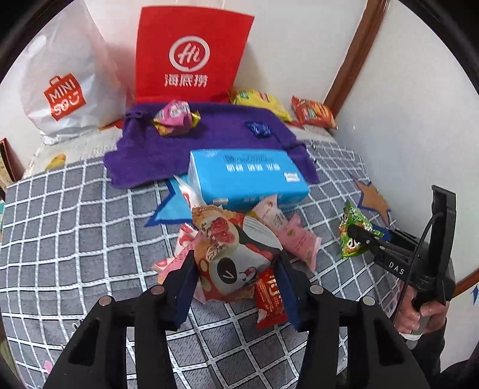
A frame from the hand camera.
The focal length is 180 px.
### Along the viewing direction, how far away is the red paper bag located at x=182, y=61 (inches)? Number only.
10.9

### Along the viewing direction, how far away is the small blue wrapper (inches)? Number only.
14.9

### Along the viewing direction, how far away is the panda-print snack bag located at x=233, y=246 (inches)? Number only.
3.6

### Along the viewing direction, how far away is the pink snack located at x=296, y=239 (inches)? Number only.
8.8

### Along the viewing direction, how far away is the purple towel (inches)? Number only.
8.9

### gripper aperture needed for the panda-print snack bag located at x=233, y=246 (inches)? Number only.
1.9

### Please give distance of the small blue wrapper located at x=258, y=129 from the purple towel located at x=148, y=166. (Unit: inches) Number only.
10.1

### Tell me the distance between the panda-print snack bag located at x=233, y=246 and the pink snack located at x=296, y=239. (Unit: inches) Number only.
6.1

